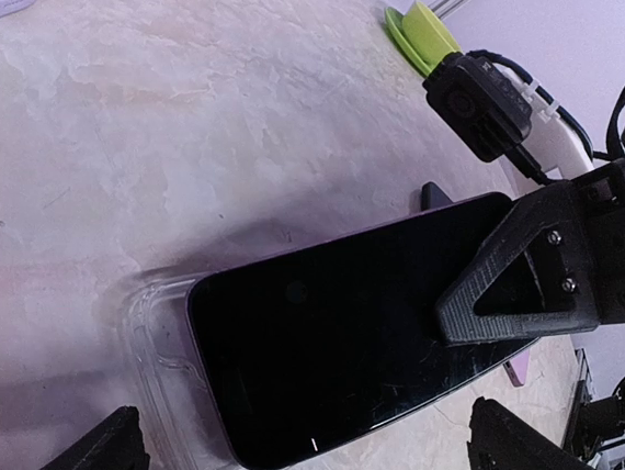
Compare the depth of the spot at (x=338, y=182) and the spot at (x=618, y=239); which is closer to the camera? Answer in a sentence.
The nearer to the camera, of the spot at (x=338, y=182) and the spot at (x=618, y=239), is the spot at (x=618, y=239).
Compare the depth of the spot at (x=159, y=312) and the spot at (x=513, y=19); which is closer to the camera? Answer in a sentence.
The nearer to the camera, of the spot at (x=159, y=312) and the spot at (x=513, y=19), is the spot at (x=159, y=312).
Compare the depth of the spot at (x=484, y=354) and the spot at (x=189, y=66); which is closer to the camera? Answer in a sentence.
The nearer to the camera, of the spot at (x=484, y=354) and the spot at (x=189, y=66), is the spot at (x=484, y=354).
I need to know if the spot at (x=212, y=159) is closer than 9 centimetres to the camera.
No.
